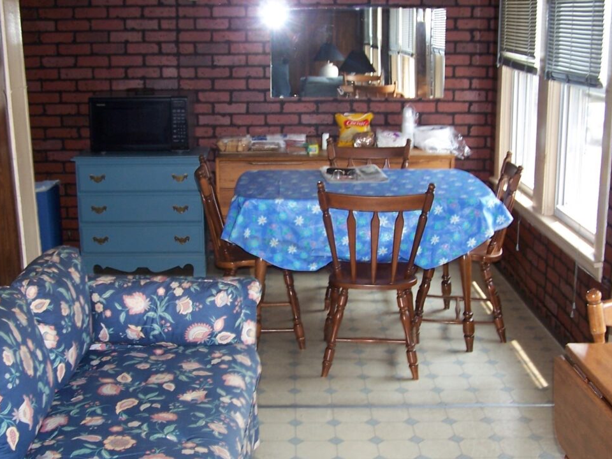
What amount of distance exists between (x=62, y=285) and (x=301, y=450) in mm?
1030

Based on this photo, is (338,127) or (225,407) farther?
(338,127)

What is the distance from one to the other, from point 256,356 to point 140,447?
74cm

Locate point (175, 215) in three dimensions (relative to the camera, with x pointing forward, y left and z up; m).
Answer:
(4.83, 0.76, 0.08)

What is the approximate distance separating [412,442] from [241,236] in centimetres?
113

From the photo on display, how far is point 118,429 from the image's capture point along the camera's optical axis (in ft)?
7.21

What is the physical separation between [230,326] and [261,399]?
0.70 m

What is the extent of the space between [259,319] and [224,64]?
6.16 feet

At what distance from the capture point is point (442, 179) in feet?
12.8

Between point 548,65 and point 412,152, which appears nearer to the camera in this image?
point 548,65

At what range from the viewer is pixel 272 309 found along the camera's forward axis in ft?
14.6

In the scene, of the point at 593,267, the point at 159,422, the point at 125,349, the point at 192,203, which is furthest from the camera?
the point at 192,203

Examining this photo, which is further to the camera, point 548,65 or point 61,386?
point 548,65

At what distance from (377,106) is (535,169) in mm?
1325

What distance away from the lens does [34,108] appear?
522 cm

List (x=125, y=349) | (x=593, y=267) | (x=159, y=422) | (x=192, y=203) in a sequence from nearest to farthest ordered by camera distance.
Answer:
(x=159, y=422), (x=125, y=349), (x=593, y=267), (x=192, y=203)

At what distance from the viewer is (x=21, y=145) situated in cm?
355

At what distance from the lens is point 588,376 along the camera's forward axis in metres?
1.90

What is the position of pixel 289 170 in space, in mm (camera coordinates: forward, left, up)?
(4150, 84, 295)

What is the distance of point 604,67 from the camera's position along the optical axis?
10.9 feet

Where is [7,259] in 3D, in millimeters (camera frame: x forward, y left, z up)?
(3231, 1157, -115)

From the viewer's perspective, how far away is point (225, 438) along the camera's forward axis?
86.3 inches

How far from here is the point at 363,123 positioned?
16.7 feet
